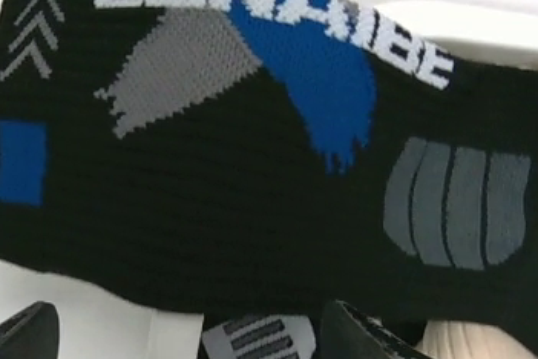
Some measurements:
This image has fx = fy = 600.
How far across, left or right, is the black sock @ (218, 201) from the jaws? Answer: Right by 0.8 cm
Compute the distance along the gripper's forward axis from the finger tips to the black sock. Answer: 2.1 cm
